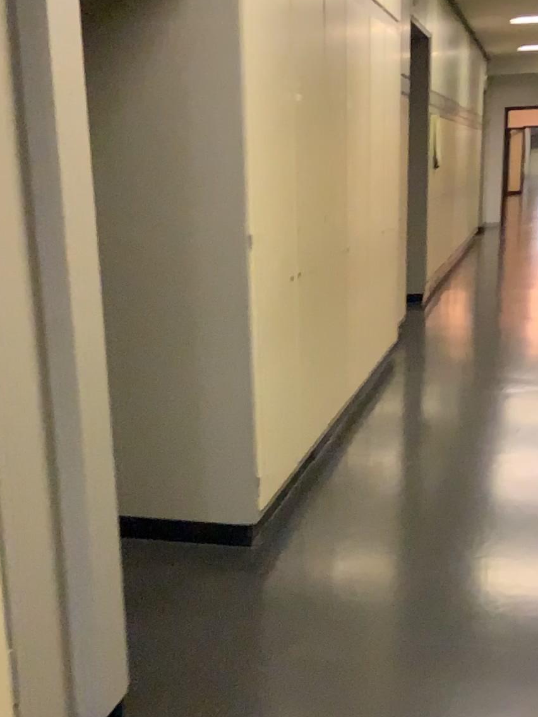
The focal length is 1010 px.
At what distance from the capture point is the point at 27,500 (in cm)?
218

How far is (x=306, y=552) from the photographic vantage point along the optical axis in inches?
144

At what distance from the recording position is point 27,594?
7.25 ft

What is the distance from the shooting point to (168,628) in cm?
308

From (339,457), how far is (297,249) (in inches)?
42.4

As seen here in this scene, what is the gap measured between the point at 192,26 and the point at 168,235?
0.68 m

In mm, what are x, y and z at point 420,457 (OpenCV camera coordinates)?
(715, 471, 4742)

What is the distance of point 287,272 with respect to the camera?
13.5ft

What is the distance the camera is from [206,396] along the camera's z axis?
11.9ft

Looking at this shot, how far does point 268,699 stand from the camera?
2.65 m

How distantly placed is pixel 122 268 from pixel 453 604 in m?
1.64

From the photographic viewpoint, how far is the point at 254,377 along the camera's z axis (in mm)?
3726

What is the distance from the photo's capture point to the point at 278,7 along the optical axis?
3.93m

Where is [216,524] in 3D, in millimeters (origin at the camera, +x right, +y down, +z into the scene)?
(-195, 617, 3715)

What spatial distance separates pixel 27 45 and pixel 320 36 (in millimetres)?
2809

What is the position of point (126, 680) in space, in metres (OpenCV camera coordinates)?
(-0.40, 0.90, 2.74)
